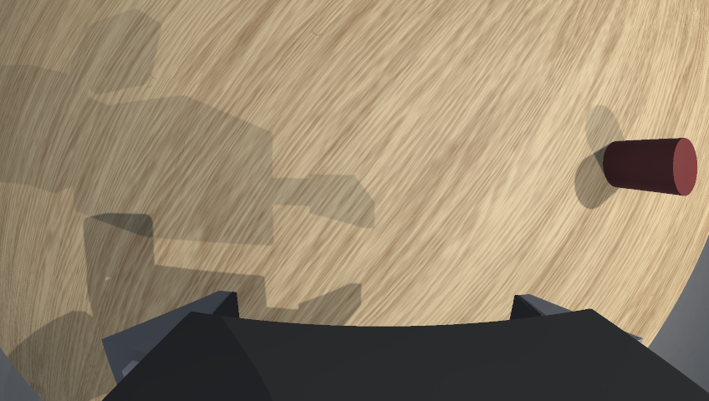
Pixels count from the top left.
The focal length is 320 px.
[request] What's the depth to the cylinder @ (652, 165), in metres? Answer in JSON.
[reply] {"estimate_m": 0.141}
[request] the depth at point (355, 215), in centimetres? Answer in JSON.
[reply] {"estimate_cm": 19.6}
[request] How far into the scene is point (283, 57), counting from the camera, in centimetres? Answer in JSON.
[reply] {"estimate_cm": 18.5}
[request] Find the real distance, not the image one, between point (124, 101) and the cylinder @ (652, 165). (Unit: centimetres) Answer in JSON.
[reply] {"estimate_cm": 36.9}
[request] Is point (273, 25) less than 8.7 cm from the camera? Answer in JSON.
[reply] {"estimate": false}
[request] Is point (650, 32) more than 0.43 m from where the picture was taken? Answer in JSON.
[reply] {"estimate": false}
